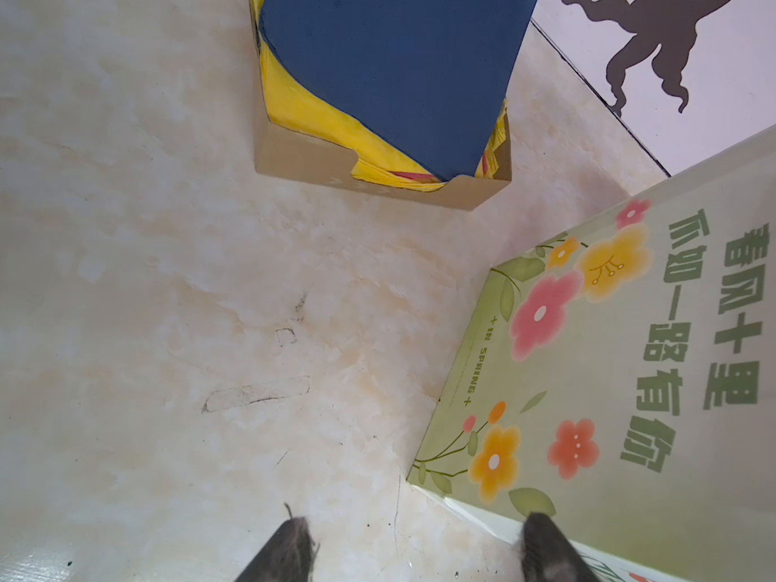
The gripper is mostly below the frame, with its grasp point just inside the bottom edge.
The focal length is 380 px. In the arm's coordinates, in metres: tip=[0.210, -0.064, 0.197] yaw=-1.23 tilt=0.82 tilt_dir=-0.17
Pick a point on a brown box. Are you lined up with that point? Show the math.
Brown box: at (295, 157)
Where the gripper would land if lowered straight down: (277, 463)
Error right in the image ≈ -0.008 m, after correcting for the viewing angle (in raw pixels, the point is right of the landing spot)
Error up in the image ≈ 0.196 m
Image right, in the arm's axes = (cos(yaw), sin(yaw)) = (cos(-1.23), sin(-1.23)) = (0.334, -0.942)
Image up, in the arm's axes = (-sin(yaw), cos(yaw)) = (0.942, 0.334)
Move = error right · image right + error up · image up = -0.008 · (0.334, -0.942) + 0.196 · (0.942, 0.334) = (0.182, 0.073) m
Goal = tip + move = (0.210, -0.064) + (0.182, 0.073) = (0.392, 0.009) m
Distance to move = √(0.182² + 0.073²) = 0.196 m
Lined up (within 0.02 m)? 0.196 ≥ 0.02, so no
